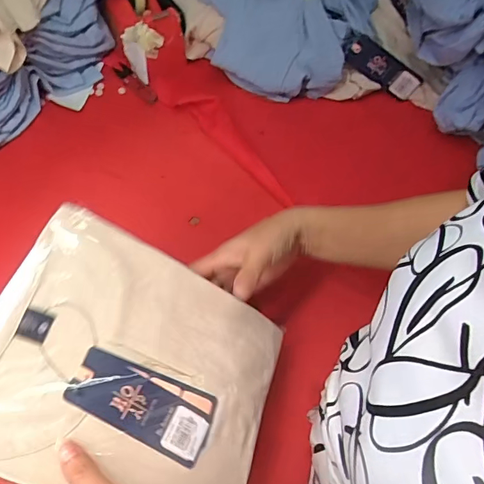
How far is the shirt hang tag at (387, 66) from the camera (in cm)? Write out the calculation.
Endpoints: (345, 41), (413, 93)
Real span ≈ 13.1 cm
Span in the image = √((413 − 345)² + (93 − 41)²) = 86 px
Focal length ≈ 440 px
Depth = focal length × real span / span in the image = 440 × 13.1 / 86 = 67.0 cm
